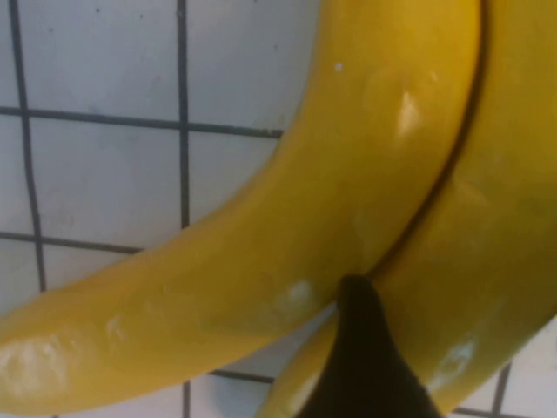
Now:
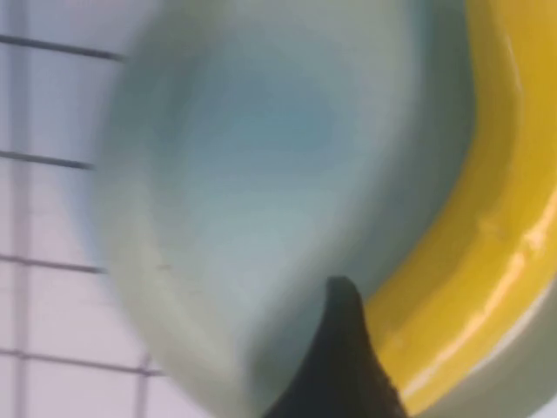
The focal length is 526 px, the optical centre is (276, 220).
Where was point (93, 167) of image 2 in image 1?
out of view
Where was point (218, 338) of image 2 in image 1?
out of view
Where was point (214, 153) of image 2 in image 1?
out of view
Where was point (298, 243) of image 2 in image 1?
out of view
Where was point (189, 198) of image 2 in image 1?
out of view
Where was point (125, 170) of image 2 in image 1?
out of view
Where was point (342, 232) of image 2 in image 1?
out of view
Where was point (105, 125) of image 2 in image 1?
out of view
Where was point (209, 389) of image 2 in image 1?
out of view
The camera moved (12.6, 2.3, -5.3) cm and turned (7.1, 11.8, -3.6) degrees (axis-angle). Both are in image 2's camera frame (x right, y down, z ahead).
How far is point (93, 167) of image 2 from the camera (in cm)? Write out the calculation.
Match in image 1: out of view, so can't triangulate
Depth by eye ≈ 18.3 cm
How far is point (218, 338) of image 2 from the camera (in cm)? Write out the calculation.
Match in image 1: out of view, so can't triangulate
Depth by eye ≈ 20.8 cm
